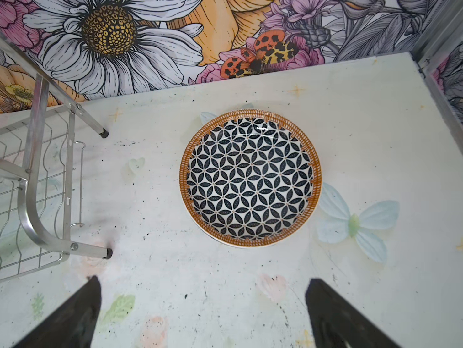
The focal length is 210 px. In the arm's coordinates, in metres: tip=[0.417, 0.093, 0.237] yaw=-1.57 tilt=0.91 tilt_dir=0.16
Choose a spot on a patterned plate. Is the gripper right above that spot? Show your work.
Patterned plate: at (250, 179)
Going straight down, the gripper lands at: (234, 279)
Offset right in the image ≈ 0.036 m
Offset up in the image ≈ 0.133 m
Image right, in the arm's axes = (cos(yaw), sin(yaw)) = (cos(-1.57), sin(-1.57)) = (0.001, -1.000)
Image up, in the arm's axes = (-sin(yaw), cos(yaw)) = (1.000, 0.001)
Move = offset right × image right + offset up × image up = 0.036 × (0.001, -1.000) + 0.133 × (1.000, 0.001) = (0.133, -0.036) m
Target = tip + move = (0.417, 0.093) + (0.133, -0.036) = (0.550, 0.057) m
Length of the move = √(0.133² + (-0.036)²) = 0.138 m
Lined up (within 0.02 m)? 0.138 ≥ 0.02, so no
